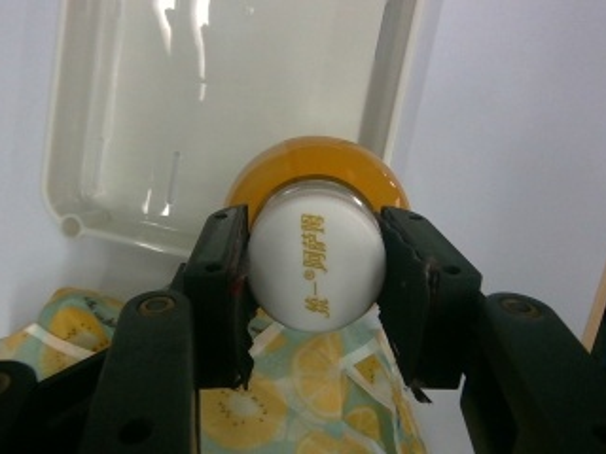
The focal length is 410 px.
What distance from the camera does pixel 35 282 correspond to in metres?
0.293

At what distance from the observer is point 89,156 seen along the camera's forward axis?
10.77 inches

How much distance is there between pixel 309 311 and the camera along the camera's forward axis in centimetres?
9.5

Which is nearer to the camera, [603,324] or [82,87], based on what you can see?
[82,87]

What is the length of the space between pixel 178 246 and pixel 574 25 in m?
0.284

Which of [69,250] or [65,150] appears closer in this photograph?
[65,150]

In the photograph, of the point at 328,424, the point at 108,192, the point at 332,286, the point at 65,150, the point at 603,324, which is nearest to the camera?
the point at 332,286

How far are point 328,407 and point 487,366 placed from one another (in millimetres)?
169

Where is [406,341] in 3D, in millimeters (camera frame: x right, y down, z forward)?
(21, 23, 85)

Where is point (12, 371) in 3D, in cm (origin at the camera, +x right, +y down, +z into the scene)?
(-4.3, 2.1, 5.7)

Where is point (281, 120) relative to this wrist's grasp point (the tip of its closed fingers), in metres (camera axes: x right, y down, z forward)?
(-0.017, -0.078, 0.156)

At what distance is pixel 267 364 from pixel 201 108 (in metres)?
0.168

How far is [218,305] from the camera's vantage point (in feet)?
0.251

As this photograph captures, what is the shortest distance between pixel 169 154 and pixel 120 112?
4.4 cm

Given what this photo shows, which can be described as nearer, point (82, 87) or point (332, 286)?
point (332, 286)

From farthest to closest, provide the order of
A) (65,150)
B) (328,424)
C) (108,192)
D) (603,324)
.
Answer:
(603,324), (108,192), (65,150), (328,424)

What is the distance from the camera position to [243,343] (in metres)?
0.084

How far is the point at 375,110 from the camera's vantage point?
26.7 centimetres

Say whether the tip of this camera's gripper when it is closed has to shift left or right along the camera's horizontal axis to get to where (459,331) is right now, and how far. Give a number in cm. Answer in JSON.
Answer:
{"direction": "right", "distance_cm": 2.7}

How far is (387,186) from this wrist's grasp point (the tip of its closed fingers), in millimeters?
31

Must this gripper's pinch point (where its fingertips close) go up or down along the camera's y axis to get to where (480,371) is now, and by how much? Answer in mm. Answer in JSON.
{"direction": "down", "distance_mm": 17}

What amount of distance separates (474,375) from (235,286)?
0.046 metres

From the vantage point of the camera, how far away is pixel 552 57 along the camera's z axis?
265mm

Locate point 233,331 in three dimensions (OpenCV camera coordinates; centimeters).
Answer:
(-1.3, 2.0, 7.8)

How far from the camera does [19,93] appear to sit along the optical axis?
27.5 centimetres

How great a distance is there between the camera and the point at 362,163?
12.2 cm

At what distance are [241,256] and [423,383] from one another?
1.78 inches
